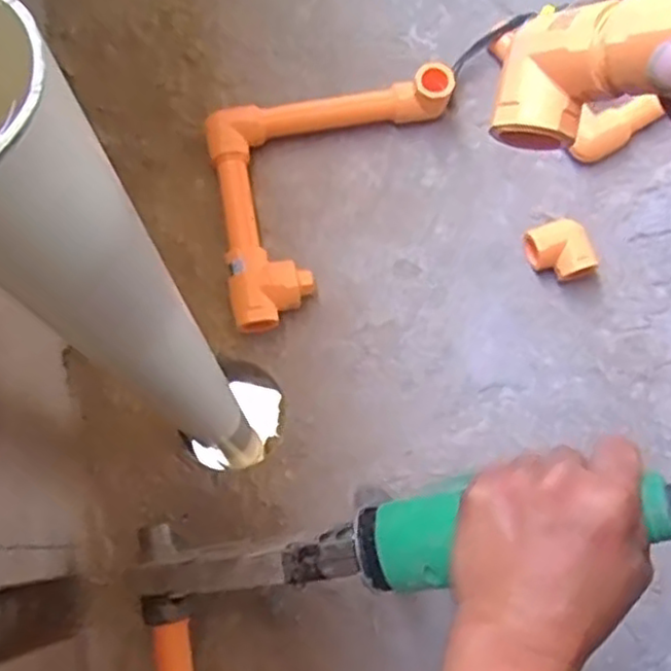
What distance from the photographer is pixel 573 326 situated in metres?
0.632

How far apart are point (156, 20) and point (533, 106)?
515 mm

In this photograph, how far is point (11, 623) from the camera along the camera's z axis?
48.7cm

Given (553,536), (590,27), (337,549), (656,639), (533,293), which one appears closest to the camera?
(590,27)

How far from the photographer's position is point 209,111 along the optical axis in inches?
25.92

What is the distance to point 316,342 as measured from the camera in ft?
2.027

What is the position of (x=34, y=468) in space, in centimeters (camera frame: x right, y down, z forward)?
(-20.3, 9.0, 48.5)

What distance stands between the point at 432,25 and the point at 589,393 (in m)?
0.371

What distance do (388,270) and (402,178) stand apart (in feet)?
0.296

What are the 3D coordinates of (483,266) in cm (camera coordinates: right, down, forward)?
(12.9, -6.1, 64.0)

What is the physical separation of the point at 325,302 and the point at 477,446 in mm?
175

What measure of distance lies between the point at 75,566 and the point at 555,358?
1.387 ft

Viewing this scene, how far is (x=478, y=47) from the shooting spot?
671 millimetres

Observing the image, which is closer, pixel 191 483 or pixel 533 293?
pixel 191 483

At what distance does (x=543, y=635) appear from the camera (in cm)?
34.0

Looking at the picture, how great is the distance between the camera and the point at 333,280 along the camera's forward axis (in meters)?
0.635

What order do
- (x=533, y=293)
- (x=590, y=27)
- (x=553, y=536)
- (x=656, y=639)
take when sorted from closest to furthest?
(x=590, y=27) → (x=553, y=536) → (x=656, y=639) → (x=533, y=293)

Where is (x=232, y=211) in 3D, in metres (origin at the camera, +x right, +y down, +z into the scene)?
(-0.088, -0.105, 0.617)

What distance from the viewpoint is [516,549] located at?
0.358 m

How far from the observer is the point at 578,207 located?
65.5 centimetres

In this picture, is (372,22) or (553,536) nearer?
(553,536)

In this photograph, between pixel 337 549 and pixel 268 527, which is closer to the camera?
pixel 337 549

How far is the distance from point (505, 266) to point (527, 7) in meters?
0.260
